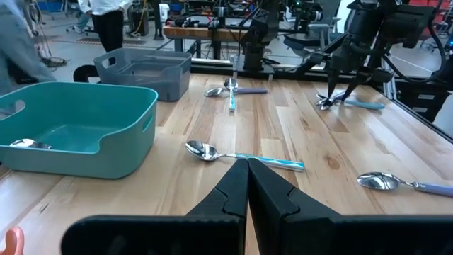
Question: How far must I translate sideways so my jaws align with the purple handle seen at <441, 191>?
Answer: It's 27.5 cm to the right.

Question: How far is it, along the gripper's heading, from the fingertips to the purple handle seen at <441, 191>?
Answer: Estimated 16.2 cm.

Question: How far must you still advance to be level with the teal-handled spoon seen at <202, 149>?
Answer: Approx. 21.5 cm.

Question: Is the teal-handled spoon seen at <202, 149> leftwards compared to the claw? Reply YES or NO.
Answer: YES

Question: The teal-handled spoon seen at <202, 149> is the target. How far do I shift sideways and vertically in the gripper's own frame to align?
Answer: Go 5.0 cm to the left and 9.0 cm down.

